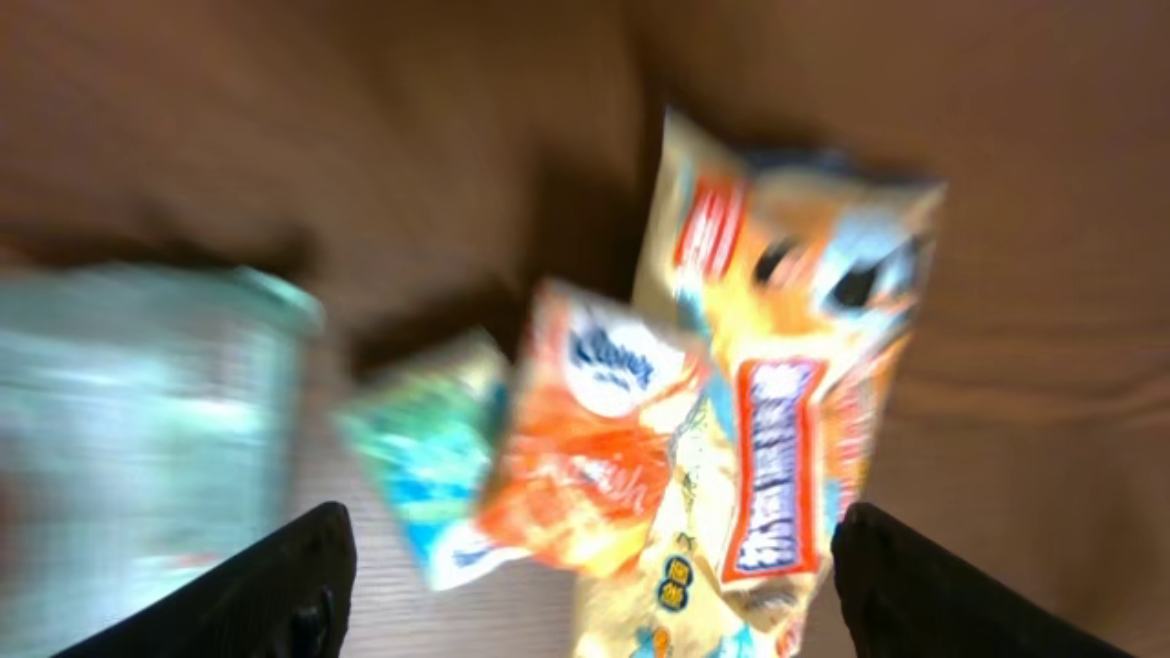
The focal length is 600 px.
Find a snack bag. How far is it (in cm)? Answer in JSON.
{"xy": [611, 377], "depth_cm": 15.5}
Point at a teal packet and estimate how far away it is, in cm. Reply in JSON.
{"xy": [421, 421], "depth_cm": 17.4}
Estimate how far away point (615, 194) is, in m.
0.207
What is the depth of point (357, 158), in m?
0.181
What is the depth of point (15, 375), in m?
0.146
